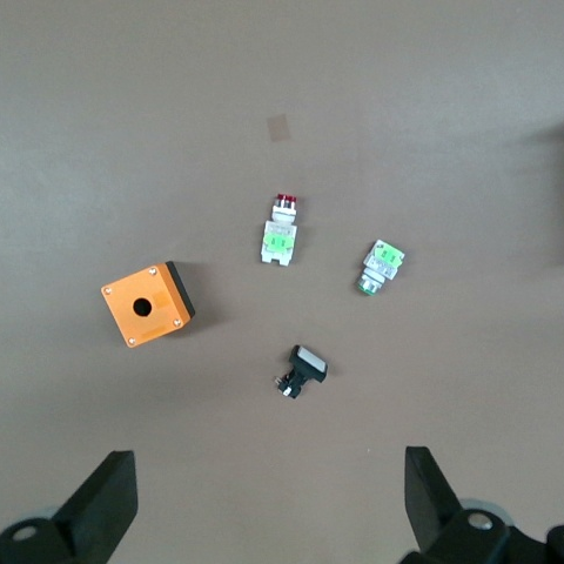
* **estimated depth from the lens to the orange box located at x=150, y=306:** 529 millimeters
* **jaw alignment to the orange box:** 166 millimeters left, 8 millimeters up
